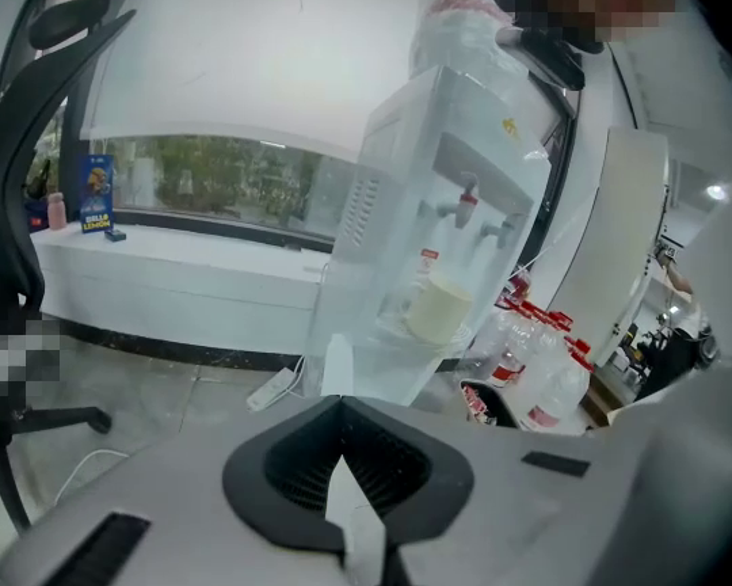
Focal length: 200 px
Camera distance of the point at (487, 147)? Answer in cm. From the viewpoint of this photo, the point at (487, 147) is 24.3 centimeters away.
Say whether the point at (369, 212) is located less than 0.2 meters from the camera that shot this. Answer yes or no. No.
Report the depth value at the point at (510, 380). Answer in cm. The camera sees the point at (510, 380) at a depth of 78.6 centimeters.
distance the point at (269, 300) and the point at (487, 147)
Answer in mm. The real-world distance between the point at (269, 300) and the point at (487, 147) is approximately 596 millimeters.
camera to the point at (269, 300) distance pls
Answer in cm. In this image, the depth of the point at (269, 300) is roughly 54.9 centimeters.
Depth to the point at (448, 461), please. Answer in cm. From the viewpoint of this photo, the point at (448, 461) is 4.9 centimeters away.
